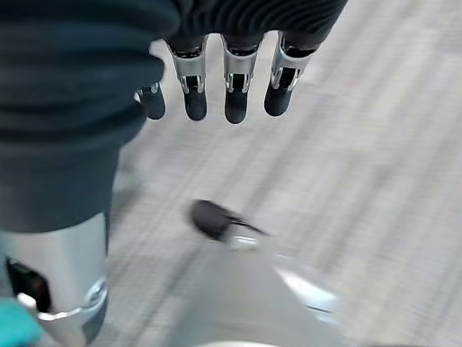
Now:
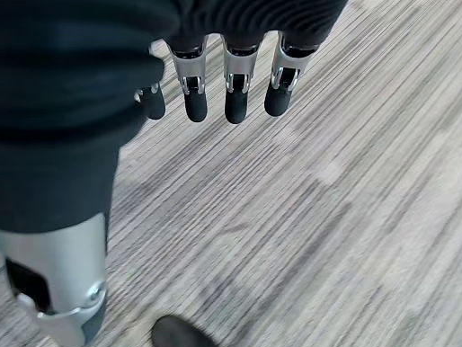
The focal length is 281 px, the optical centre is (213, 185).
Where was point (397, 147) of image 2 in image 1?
[373, 35]
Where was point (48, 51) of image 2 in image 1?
on the gripper
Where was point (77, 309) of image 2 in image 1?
on the gripper
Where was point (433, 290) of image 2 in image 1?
[409, 146]
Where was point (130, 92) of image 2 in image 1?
on the gripper
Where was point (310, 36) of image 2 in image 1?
on the gripper
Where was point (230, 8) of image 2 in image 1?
on the gripper
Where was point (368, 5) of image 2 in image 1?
out of view
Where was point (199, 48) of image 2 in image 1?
on the gripper
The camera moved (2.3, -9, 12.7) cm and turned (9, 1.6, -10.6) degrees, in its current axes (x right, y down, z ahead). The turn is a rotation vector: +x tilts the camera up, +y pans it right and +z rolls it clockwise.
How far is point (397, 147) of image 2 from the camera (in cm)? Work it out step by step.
Match in image 1: (373, 35)
Lens distortion: small
With the camera's turn undone = (373, 35) rotated by (-9, -1.6, 10.6) degrees = (373, 117)
Disparity in y = 117 - 147 = -30 px
Pixels from centre = 117 - 185 = -68 px
Depth = (focal length * move down - pixels from centre * move ahead) / disparity = (281 * (-9) - (-68) * 12.7) / (-30) = (-2529 - (-863.6)) / (-30) = -1665.4 / (-30) = 55.5 cm
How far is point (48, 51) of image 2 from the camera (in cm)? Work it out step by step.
Match in image 1: it moves with the camera, so can't triangulate
Depth by eye ~ 4.2 cm
